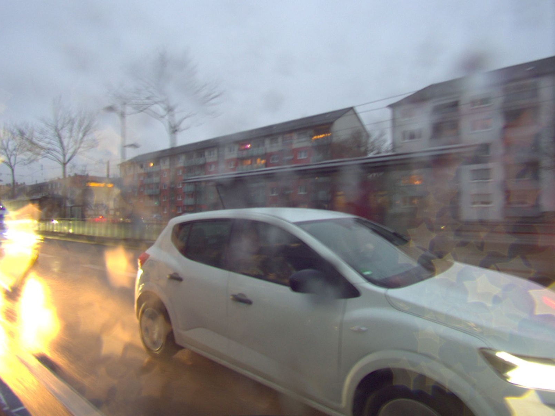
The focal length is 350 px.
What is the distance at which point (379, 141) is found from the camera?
4109 centimetres

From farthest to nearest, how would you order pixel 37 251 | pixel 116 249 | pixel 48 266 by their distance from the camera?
pixel 116 249 → pixel 37 251 → pixel 48 266

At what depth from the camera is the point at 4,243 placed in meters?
10.7

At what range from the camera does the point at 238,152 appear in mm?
61549

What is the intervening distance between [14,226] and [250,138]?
48.4 meters

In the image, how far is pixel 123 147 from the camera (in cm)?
1654

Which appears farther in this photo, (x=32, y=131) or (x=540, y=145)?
(x=540, y=145)

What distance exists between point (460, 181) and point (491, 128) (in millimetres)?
6262

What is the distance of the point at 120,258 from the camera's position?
440 inches

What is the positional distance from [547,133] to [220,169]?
157 ft

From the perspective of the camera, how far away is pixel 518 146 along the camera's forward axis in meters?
40.8

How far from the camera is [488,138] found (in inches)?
1483

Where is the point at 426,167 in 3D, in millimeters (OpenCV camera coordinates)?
(3215, -858, 7632)

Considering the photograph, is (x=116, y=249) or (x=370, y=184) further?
(x=116, y=249)

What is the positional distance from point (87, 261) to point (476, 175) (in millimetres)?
39252

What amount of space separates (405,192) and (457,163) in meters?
1.77

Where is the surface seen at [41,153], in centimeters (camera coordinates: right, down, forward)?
(-1488, -331, 2126)

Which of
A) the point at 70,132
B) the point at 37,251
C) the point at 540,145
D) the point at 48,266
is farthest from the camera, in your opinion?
the point at 540,145

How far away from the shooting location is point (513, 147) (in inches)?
1472

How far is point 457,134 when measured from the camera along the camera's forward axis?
1605 inches

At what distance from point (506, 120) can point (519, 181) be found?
6.99 metres

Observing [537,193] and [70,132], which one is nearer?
[70,132]

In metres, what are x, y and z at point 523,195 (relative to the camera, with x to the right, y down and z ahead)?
(25.57, -1.32, 36.93)
